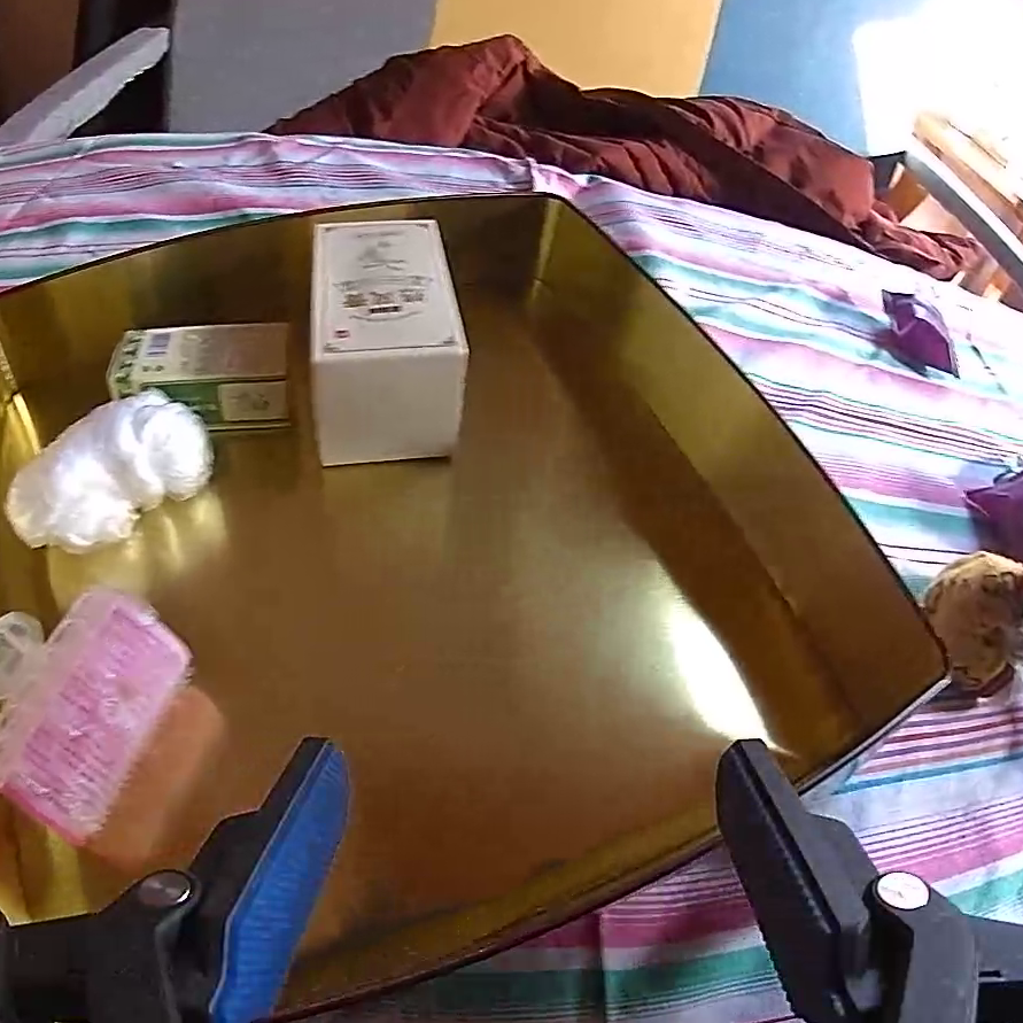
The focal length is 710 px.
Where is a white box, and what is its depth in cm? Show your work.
Location: (387, 355)
Opposite edges: (310, 344), (467, 342)
Apparent span = sqrt((467 - 310)**2 + (344 - 342)**2) = 157 px
Physical span ~ 5.2 cm
Depth = focal length * physical span / apparent span = 710 * 5.2 / 157 = 23.5 cm
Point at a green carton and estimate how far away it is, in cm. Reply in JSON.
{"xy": [201, 359], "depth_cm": 23.2}
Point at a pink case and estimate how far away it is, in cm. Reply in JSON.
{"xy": [84, 713], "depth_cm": 14.6}
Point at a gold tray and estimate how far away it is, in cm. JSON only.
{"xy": [800, 490], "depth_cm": 22.8}
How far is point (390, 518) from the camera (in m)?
0.24
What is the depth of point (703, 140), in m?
0.53
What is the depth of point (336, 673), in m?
0.21
